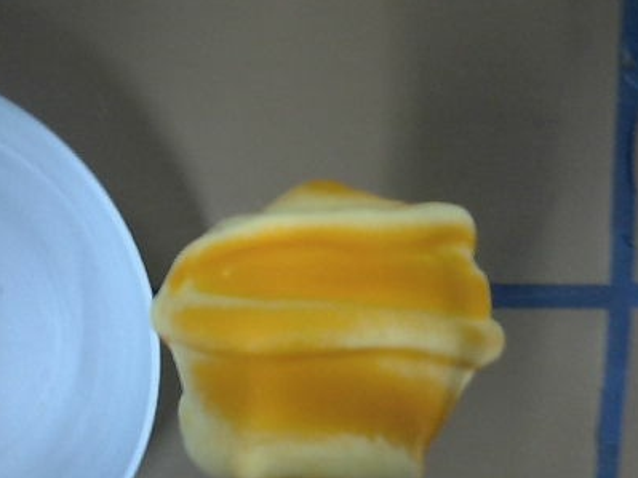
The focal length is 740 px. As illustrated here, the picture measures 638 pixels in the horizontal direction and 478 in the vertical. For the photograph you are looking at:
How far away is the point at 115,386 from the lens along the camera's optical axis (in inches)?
11.14

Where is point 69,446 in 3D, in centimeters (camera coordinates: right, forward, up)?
(-9.8, 28.6, -8.2)

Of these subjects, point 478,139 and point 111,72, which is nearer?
point 111,72

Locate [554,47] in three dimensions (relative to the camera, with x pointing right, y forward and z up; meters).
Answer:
(0.088, 0.287, 0.072)

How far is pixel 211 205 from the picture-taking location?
281mm

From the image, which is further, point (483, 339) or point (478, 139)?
point (478, 139)

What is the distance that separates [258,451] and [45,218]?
173 millimetres

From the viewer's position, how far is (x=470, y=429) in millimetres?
308

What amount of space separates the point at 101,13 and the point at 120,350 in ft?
0.416

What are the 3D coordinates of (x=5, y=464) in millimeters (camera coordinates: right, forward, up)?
(-123, 285, -89)

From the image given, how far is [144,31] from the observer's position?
0.269 metres

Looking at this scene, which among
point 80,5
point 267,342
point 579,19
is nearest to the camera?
point 267,342

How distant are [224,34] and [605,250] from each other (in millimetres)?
170

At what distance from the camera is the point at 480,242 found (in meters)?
0.296

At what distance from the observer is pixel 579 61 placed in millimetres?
289

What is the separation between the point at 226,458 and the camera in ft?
0.443

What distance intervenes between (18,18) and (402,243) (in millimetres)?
190

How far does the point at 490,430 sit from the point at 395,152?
120 mm

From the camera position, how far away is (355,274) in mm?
141

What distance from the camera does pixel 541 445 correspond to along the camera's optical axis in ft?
1.024

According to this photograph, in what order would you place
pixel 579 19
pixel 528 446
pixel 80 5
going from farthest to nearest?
pixel 528 446 > pixel 579 19 > pixel 80 5

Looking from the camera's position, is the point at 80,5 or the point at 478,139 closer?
the point at 80,5

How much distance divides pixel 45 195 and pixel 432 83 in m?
0.152
